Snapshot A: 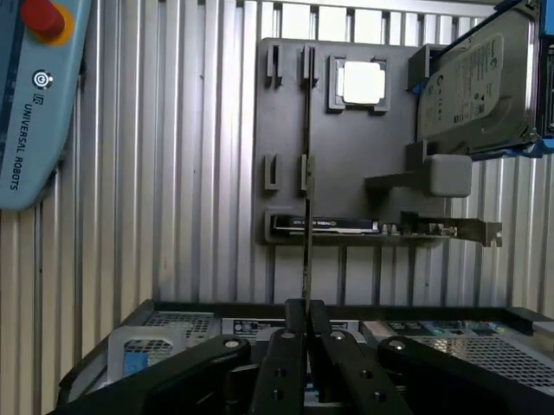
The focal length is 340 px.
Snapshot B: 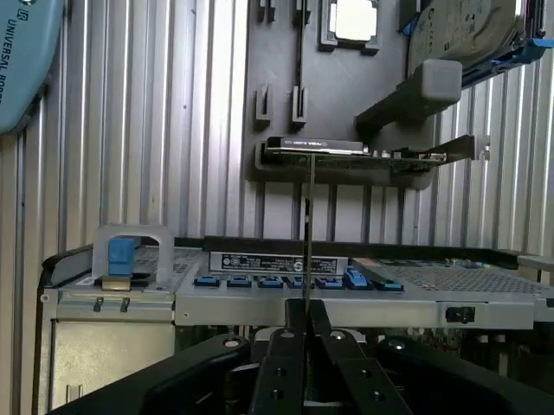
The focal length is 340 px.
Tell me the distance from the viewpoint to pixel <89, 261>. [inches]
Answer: about 8.9 inches
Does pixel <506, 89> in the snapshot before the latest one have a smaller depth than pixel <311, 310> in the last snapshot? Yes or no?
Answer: no
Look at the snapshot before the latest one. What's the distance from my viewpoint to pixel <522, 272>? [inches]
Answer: about 15.4 inches
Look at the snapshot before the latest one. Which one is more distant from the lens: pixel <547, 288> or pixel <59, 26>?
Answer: pixel <547, 288>
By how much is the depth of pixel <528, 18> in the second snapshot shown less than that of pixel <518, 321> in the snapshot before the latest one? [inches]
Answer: 4.7 inches
